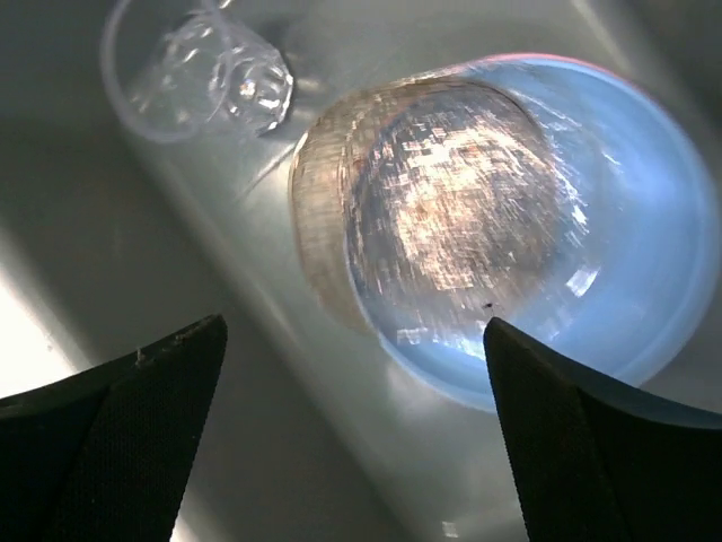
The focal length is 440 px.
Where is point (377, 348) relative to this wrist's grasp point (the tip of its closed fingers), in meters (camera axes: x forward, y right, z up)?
(0.194, 0.011, -0.043)

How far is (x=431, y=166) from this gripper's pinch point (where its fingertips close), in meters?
0.17

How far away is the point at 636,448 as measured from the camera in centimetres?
6.3

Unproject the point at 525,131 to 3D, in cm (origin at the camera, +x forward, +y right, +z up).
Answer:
(26.0, 9.1, 8.0)

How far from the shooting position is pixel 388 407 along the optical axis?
0.35 metres

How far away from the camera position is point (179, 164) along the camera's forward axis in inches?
14.12

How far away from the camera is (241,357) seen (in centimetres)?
32.5

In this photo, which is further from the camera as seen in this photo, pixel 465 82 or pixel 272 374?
pixel 272 374

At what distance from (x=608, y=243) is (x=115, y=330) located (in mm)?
290

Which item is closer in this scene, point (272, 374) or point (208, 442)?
point (208, 442)

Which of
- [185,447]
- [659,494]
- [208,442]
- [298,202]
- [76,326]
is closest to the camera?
[659,494]

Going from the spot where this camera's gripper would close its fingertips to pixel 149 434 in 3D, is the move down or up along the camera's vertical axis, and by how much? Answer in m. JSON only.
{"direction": "down", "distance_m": 0.018}

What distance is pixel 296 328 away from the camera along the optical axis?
0.36 meters

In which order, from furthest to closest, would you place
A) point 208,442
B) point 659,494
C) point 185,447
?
point 208,442 > point 185,447 > point 659,494

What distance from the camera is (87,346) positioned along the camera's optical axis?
0.794ft

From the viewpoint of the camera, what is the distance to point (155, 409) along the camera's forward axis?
101mm

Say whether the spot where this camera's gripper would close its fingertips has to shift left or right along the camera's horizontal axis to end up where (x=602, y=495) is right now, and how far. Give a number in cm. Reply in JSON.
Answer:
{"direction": "right", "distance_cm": 4.4}

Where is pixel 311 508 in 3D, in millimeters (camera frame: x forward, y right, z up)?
(297, -40, -163)

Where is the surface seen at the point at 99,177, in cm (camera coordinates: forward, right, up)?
(31.5, -19.5, 6.5)

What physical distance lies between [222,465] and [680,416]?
260 millimetres

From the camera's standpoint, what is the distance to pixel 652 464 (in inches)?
2.35

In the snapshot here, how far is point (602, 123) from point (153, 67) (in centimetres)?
32.4

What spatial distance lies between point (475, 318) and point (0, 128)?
326 mm

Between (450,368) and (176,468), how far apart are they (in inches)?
8.12

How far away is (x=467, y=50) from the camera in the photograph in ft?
0.93

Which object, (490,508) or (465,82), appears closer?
(465,82)

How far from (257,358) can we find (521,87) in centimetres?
25.6
